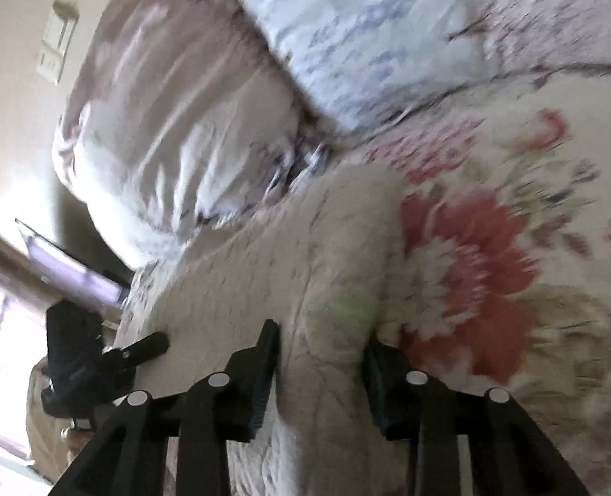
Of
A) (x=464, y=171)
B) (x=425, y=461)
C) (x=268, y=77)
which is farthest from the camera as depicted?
(x=268, y=77)

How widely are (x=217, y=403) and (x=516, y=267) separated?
145mm

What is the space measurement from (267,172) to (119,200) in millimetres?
231

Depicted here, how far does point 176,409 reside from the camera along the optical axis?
0.069 metres

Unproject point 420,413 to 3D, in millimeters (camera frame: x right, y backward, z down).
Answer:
(31, -61, 45)

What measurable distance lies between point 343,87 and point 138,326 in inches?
20.27

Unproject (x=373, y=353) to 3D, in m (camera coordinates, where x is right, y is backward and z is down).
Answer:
(0.024, -0.092, 0.038)

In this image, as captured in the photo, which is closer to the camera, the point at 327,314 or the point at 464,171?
the point at 327,314

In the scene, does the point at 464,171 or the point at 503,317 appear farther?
the point at 464,171

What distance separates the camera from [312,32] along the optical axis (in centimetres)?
17.2

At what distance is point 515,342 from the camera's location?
0.095 metres

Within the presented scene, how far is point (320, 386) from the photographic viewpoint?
0.093 m

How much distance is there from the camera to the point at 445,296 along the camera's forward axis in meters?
0.132

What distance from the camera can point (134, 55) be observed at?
0.199m

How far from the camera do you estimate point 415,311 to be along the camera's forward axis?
0.459 ft

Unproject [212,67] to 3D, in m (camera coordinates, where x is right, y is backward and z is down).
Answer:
(-0.092, -0.218, -0.177)

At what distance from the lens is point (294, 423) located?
8.7cm

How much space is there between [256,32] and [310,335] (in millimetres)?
266

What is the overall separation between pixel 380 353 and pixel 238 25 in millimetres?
295

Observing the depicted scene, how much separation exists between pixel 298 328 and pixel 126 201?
1.122ft

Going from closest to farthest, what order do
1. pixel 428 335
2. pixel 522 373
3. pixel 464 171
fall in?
pixel 522 373 < pixel 428 335 < pixel 464 171

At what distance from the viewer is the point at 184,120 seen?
0.248m

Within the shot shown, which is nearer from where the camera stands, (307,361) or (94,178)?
(307,361)
